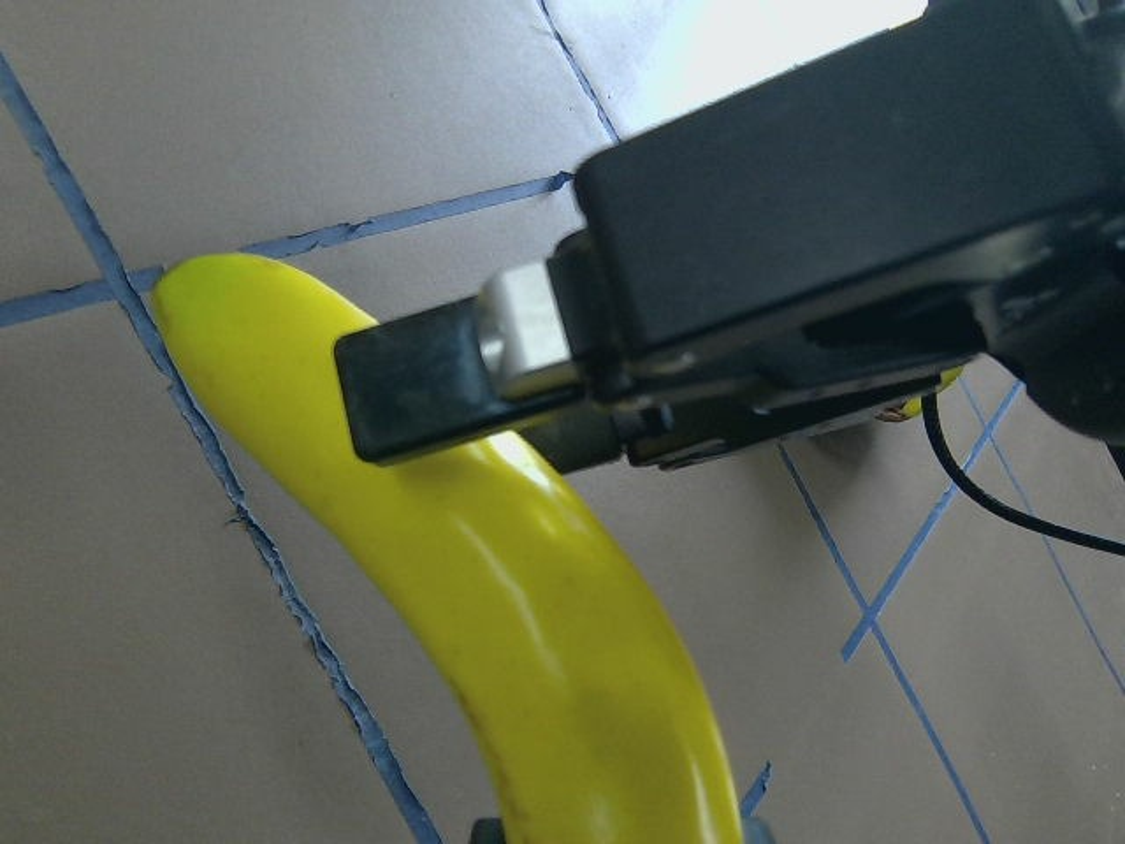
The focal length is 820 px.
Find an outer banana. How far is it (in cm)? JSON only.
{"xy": [565, 660], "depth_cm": 13.9}
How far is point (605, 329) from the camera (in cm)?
11.0
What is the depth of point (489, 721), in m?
0.143
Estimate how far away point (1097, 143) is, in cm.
9.0
